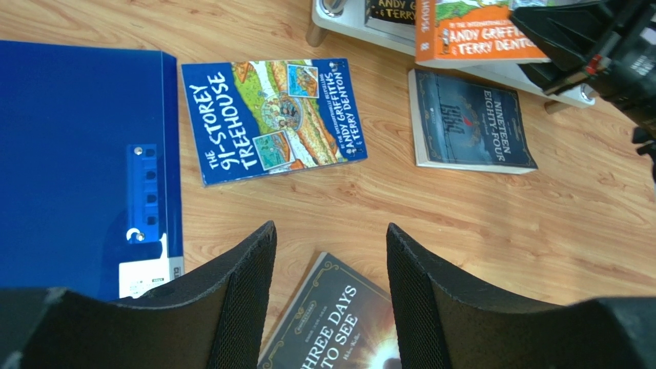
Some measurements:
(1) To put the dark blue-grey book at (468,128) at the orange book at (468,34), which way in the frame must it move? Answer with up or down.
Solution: up
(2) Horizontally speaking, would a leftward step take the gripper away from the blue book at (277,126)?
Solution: nope
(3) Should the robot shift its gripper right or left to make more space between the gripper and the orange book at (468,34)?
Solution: left
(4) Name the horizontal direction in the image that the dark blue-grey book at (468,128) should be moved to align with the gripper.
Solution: left
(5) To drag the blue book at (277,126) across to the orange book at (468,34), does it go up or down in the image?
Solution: up
